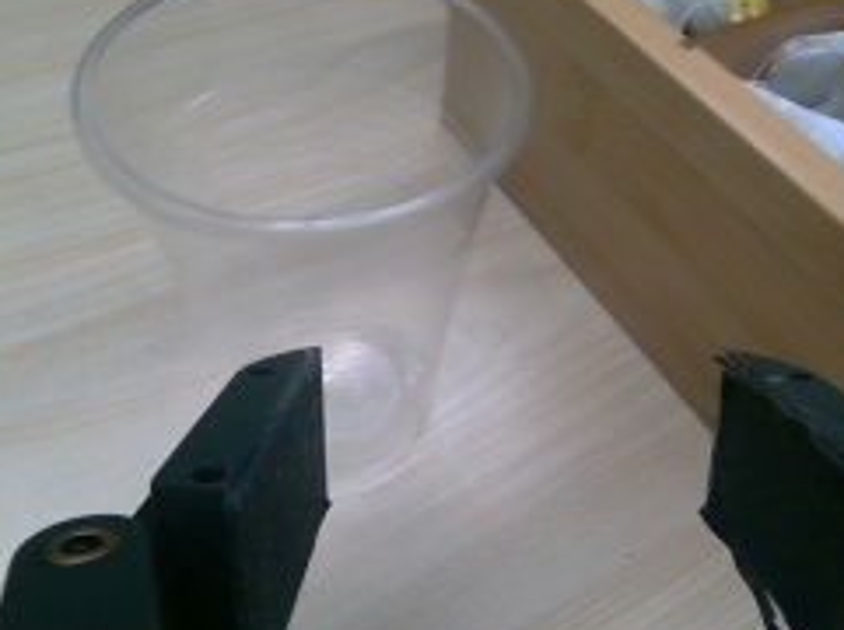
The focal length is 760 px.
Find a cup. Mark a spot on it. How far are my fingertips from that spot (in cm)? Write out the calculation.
Where the fingertips would meet: pixel (523, 421), depth ~ 11.4 cm
Cup: pixel (302, 92), depth ~ 16.4 cm
Forward = object depth - fingertip depth = 16.4 - 11.4 = 5.0 cm
Right of the fingertips ~ -4.3 cm
Down from the fingertips ~ -6.8 cm
Distance = sqrt(forward**2 + right**2 + down**2) = sqrt(5.0**2 + (-4.3)**2 + (-6.8)**2) = 9.5 cm
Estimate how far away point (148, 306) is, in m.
0.210
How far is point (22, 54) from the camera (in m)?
0.268
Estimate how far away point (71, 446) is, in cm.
18.5
